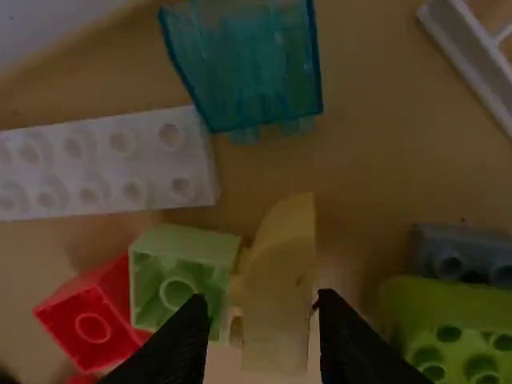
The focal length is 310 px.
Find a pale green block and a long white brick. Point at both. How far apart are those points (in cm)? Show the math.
Pale green block: at (180, 275), depth ≈ 9.5 cm
Long white brick: at (104, 164), depth ≈ 10.7 cm
Offset across the image ≈ 4.6 cm
Depth offset = 10.7 - 9.5 = 1.2 cm
Total distance = √(offset across the image² + depth offset²) = √(4.6² + 1.2²) = 4.8 cm
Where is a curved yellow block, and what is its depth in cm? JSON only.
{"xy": [276, 296], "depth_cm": 8.4}
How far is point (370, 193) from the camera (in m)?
0.105
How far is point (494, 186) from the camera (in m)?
0.099
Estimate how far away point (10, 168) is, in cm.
11.1
